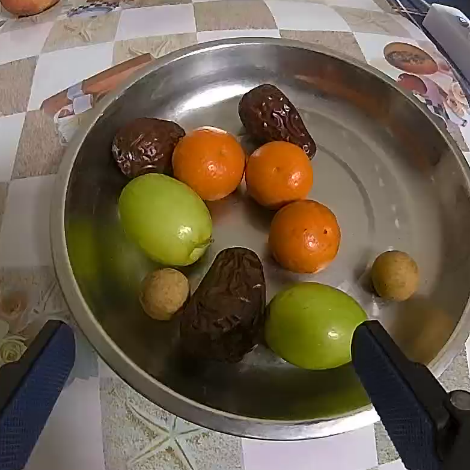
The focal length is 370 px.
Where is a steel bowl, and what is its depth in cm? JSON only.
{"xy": [423, 147], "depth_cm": 20.3}
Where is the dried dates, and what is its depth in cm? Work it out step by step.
Pixel: (226, 305)
Opposite edges: (189, 298), (264, 309)
Size in pixels = sqrt((264 - 189)^2 + (309 - 298)^2) = 76 px
Real size ≈ 3.3 cm
Distance = focal length * real size / size in pixels = 370 * 3.3 / 76 = 16.1 cm
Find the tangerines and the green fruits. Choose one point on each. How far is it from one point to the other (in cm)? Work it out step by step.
Tangerines: at (210, 163), depth ≈ 18.4 cm
Green fruits: at (166, 219), depth ≈ 16.7 cm
Offset in the image plane ≈ 3.5 cm
Depth offset = 18.4 - 16.7 = 1.7 cm
Straight-line distance = sqrt(offset in the image plane^2 + depth offset^2) = sqrt(3.5^2 + 1.7^2) = 3.9 cm
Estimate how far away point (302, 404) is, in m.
0.14
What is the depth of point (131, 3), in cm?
30.6
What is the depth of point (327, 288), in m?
0.15
